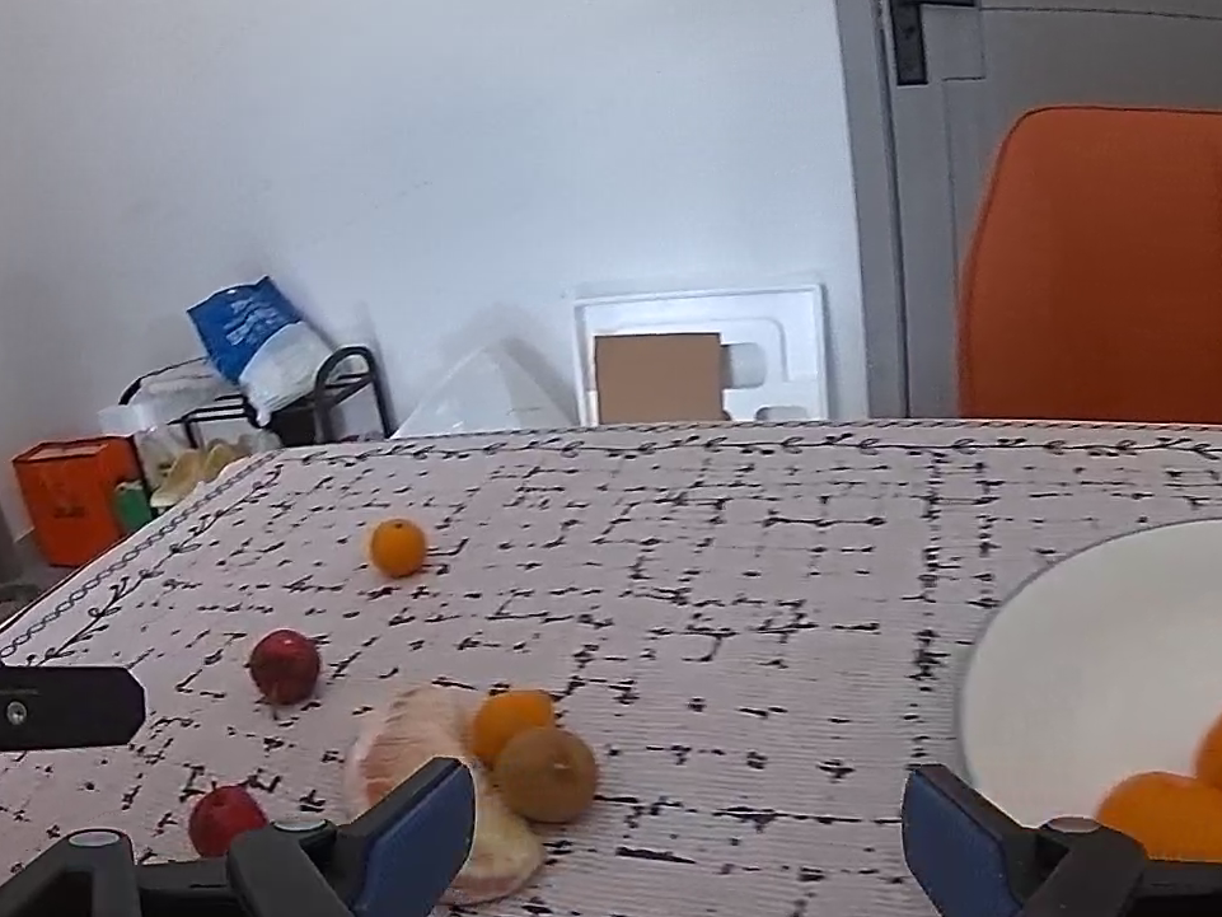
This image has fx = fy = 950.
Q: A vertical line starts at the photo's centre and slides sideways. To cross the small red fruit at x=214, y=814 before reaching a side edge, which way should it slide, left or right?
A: Left
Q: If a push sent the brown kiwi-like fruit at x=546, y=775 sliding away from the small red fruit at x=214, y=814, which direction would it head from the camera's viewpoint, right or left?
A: Right
